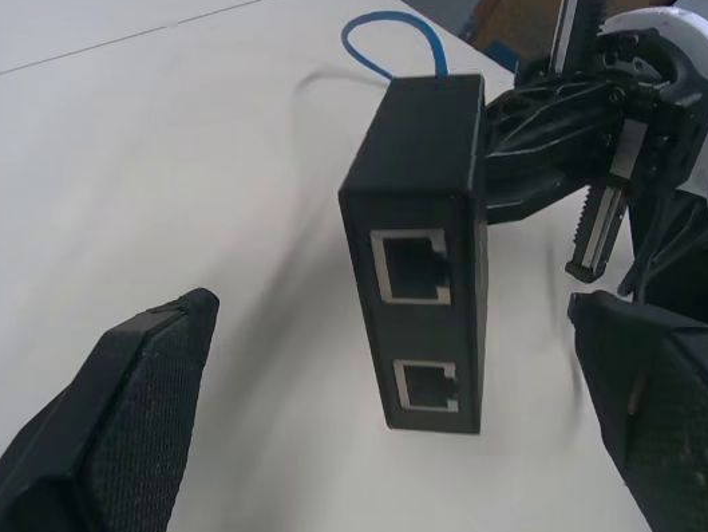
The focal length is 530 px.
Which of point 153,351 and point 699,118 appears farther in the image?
point 699,118

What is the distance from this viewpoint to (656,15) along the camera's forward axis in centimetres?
16.6

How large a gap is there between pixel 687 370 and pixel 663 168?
0.109 meters

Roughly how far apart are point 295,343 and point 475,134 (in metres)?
0.145

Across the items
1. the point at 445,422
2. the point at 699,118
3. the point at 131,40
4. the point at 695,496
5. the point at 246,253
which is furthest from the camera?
the point at 131,40

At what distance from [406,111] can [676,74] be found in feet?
0.339

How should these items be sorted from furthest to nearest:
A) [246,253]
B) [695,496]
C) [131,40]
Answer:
[131,40] > [246,253] > [695,496]

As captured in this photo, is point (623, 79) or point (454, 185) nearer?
point (454, 185)

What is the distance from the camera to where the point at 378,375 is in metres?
0.109

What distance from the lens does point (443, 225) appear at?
0.262 feet

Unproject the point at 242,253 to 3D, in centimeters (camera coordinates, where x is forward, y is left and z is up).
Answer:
(24.3, 5.1, 0.6)

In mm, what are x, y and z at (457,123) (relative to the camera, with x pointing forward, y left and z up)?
(95, -18, 26)

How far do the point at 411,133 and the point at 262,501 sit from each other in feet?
0.431

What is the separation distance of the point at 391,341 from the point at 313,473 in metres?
0.103

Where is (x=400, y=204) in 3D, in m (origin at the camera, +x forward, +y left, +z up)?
(0.078, -0.007, 0.009)

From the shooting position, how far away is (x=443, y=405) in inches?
4.38

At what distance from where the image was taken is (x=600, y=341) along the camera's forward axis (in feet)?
0.299

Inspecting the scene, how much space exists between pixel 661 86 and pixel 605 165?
0.026m

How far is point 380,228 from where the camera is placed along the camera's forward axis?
8.1 cm

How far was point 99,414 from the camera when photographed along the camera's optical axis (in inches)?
2.37

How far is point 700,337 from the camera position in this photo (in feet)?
0.230

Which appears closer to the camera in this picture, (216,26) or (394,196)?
(394,196)

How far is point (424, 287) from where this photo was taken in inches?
3.68
